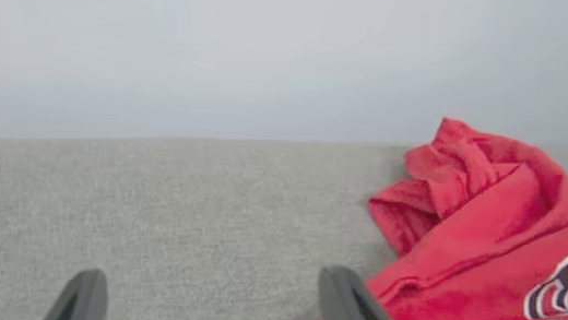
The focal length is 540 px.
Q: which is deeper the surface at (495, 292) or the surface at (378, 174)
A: surface at (378, 174)
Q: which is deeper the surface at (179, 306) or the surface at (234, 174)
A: surface at (234, 174)
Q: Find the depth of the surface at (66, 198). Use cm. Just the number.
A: 27.9
